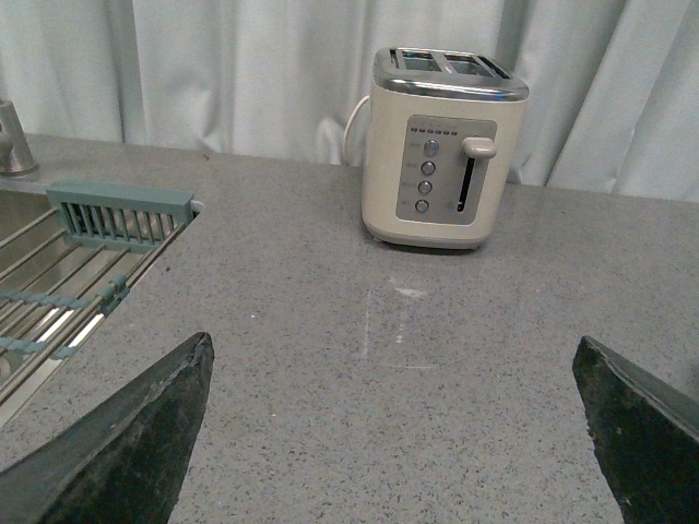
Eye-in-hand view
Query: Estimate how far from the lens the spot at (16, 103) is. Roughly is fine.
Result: ~73 cm
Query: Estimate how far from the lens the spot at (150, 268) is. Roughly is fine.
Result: ~45 cm
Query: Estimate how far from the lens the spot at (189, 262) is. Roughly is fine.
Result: ~46 cm
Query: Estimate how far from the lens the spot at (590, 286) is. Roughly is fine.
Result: ~46 cm
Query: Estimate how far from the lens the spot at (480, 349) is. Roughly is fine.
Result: ~37 cm
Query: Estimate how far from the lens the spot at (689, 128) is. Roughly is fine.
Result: ~62 cm
